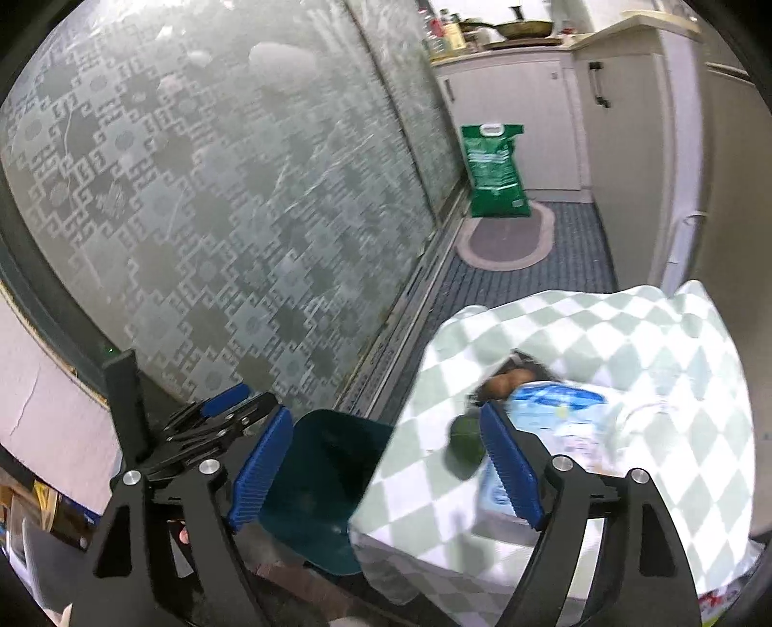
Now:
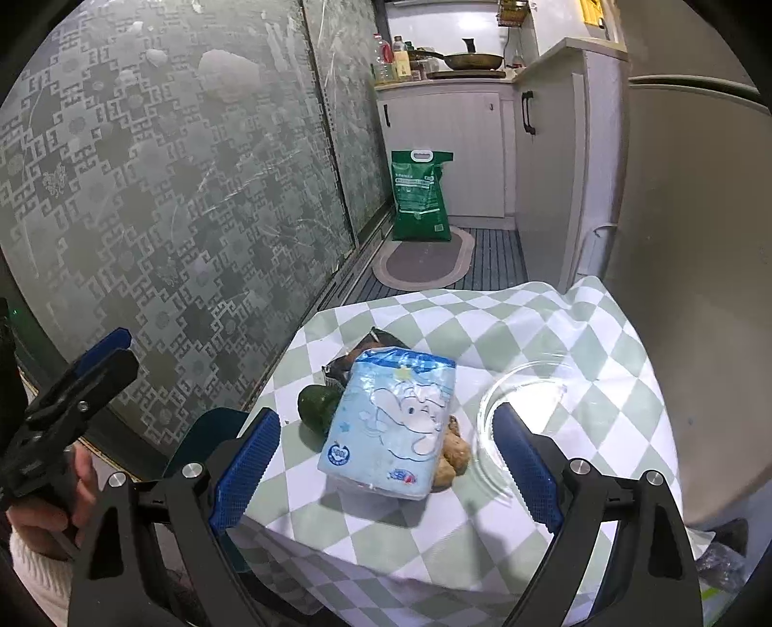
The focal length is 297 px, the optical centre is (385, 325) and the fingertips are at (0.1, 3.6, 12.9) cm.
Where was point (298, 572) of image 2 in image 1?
[424, 582]
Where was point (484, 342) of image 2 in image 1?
[614, 362]
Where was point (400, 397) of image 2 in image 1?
[560, 436]
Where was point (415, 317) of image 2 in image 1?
[547, 333]
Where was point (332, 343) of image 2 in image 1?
[466, 361]
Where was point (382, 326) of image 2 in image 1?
[518, 345]
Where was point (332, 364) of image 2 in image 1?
[479, 393]
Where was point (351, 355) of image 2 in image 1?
[498, 383]
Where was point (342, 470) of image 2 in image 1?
[504, 509]
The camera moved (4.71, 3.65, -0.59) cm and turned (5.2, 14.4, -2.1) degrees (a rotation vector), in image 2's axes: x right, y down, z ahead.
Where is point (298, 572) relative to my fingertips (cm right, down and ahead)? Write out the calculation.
Match in image 1: (424, 582)
Lens distortion: too large to triangulate
Depth by eye ≈ 15.5 cm
Right of the camera ≈ -6.4 cm
Down from the camera ≈ 18.2 cm
Offset = (right, down, depth) - fingertips = (-6.4, 18.2, 15.5) - (0.1, 3.6, 12.9) = (-6.5, 14.6, 2.6) cm
Between the fingers? no
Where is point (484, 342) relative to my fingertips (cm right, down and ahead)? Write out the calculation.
Match in image 1: (614, 362)
Lens distortion: too large to triangulate
Depth by eye ≈ 20.5 cm
Right of the camera ≈ 7.1 cm
Down from the camera ≈ 1.2 cm
Offset = (right, down, depth) - fingertips = (7.1, 1.2, 20.5) - (0.1, 3.6, 12.9) = (7.0, -2.4, 7.6) cm
Between the fingers? no
